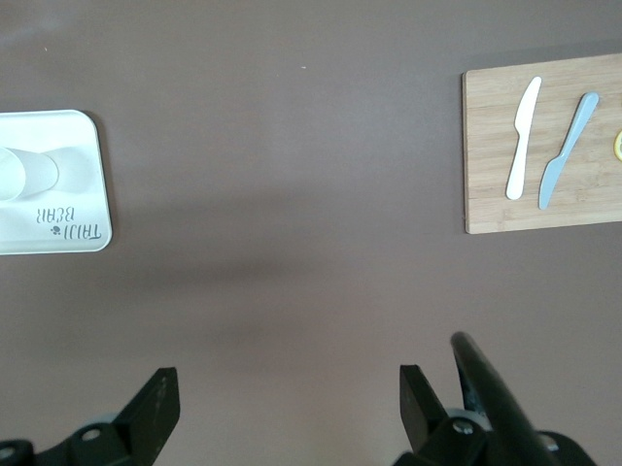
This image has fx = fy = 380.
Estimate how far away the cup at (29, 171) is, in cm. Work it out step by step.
Physical size ~ 6.4 cm
Edges: (29, 151), (29, 195)
Apparent size = 195 - 151 = 44 px
Distance from the camera = focal length * physical size / apparent size = 380 * 6.4 / 44 = 55.3 cm
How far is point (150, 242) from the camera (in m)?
0.61
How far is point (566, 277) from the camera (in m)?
0.60
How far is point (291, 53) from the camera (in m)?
0.55
